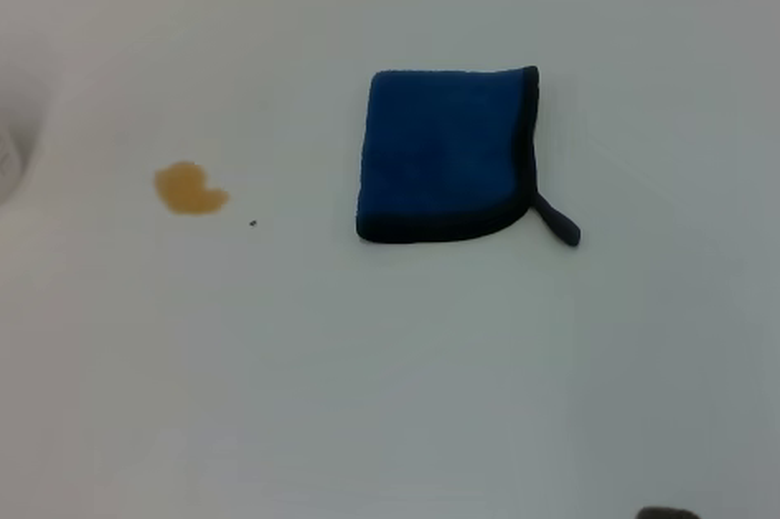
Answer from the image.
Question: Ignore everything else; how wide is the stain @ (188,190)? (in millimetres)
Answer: 33 millimetres

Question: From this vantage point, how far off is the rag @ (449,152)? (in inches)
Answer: 23.7 inches

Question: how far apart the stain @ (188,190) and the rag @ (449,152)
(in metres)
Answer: 0.163 metres

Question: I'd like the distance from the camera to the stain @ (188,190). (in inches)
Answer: 24.3 inches

